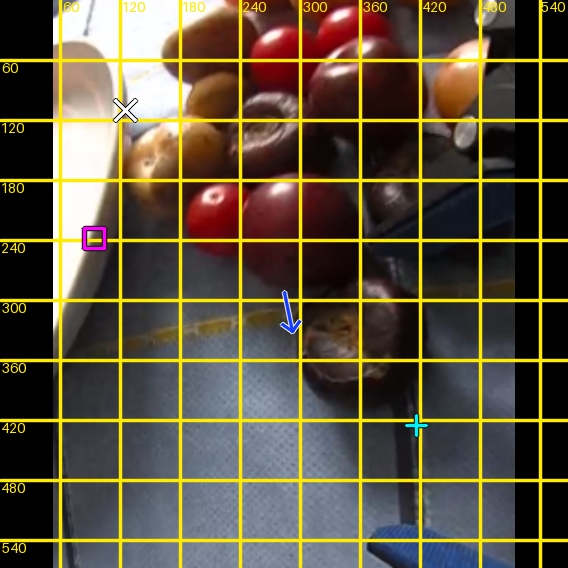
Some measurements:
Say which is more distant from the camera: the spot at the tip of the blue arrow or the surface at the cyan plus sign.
The spot at the tip of the blue arrow
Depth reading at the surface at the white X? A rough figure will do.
18 cm
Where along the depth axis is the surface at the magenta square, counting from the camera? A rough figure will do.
16 cm
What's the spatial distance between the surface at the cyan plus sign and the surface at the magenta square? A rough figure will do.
13 cm
